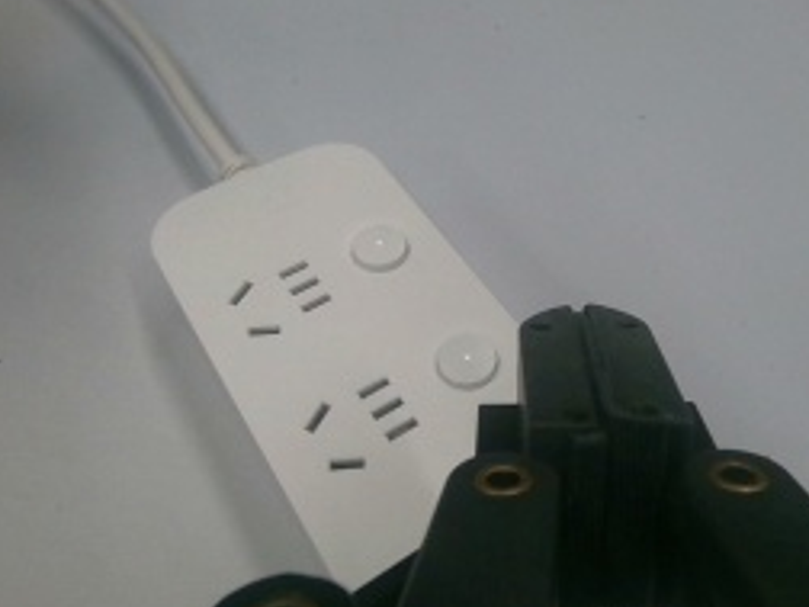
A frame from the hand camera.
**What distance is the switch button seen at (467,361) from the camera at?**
about 16.7 centimetres

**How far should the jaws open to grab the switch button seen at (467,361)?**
about 1.5 centimetres

